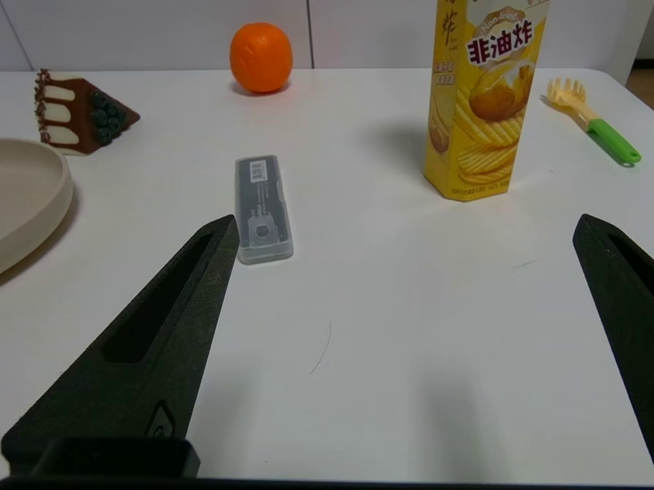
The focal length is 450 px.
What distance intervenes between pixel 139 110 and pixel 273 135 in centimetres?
17.5

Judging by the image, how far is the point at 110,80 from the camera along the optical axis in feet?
1.954

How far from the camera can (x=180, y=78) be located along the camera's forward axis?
59.1 centimetres

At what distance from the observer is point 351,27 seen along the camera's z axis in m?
0.564

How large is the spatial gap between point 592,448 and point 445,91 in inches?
8.94

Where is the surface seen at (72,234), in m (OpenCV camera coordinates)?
(-0.180, -0.007, 0.331)

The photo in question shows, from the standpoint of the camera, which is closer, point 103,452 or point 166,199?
point 103,452

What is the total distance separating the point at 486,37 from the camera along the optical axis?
0.848 ft

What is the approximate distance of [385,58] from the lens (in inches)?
23.04

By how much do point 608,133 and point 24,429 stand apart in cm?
46.0

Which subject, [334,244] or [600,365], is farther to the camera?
[334,244]

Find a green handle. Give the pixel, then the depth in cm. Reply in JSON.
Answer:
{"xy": [595, 125], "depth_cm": 40.5}

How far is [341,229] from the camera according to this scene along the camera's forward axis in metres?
0.317

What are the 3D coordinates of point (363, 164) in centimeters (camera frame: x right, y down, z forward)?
(3.3, -7.1, 38.9)

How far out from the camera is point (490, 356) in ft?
0.732

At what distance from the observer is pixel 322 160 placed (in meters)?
0.397

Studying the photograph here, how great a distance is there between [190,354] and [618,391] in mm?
205

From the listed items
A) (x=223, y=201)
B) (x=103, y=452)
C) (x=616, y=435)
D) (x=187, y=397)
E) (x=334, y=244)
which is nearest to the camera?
(x=103, y=452)
